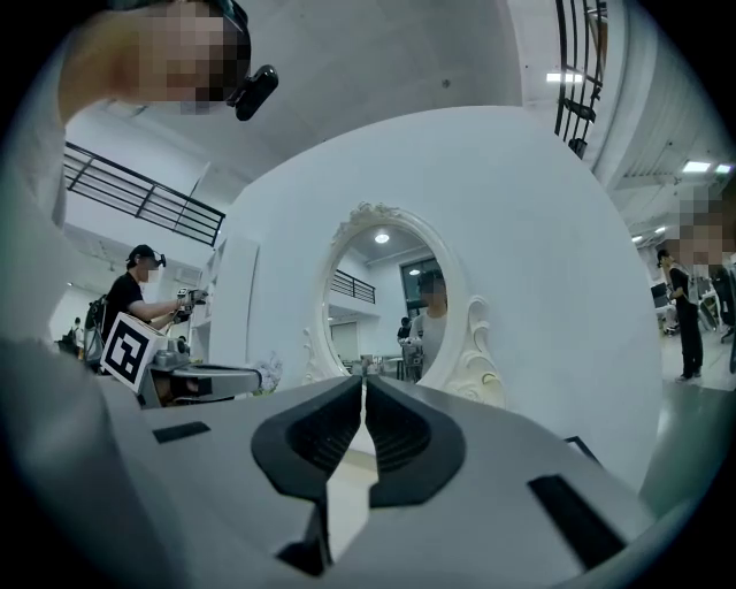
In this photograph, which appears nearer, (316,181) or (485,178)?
(485,178)

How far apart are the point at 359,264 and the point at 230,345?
96.6 centimetres

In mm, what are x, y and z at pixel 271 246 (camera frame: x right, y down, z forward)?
(-668, -298, 1081)

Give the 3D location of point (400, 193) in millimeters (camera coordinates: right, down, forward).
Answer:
(120, -372, 615)

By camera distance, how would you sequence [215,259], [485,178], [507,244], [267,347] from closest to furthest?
[507,244] < [485,178] < [267,347] < [215,259]

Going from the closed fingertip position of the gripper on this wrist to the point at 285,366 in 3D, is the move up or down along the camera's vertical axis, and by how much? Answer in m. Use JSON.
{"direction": "down", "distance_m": 0.292}

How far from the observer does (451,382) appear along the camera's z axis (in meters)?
0.368

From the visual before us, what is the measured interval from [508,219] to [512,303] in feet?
0.812

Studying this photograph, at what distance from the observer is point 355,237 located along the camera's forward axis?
2.195ft

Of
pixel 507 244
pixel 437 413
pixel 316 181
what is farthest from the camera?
pixel 316 181

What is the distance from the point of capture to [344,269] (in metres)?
0.694

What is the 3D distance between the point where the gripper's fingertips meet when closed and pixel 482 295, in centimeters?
43.1

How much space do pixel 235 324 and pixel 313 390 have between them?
122.1 centimetres

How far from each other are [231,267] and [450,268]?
4.292 ft

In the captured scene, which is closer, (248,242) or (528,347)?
(528,347)

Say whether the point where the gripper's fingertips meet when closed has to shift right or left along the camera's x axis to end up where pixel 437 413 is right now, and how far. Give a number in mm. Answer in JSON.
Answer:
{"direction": "right", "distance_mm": 34}

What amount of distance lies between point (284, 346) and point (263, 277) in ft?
1.748

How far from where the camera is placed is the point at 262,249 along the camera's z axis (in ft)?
3.831

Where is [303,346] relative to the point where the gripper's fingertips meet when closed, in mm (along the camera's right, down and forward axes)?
(-267, 180, 565)

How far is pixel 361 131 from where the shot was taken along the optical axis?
3.026 feet

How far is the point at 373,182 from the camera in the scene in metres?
0.710

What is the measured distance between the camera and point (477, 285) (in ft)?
1.379

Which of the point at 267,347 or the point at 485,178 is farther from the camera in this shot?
the point at 267,347

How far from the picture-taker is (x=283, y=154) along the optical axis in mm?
3510

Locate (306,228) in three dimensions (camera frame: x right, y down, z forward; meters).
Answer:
(-0.345, -0.339, 0.891)

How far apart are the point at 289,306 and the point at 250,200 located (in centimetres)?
209.9

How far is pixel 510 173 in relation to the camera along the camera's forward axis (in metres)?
0.424
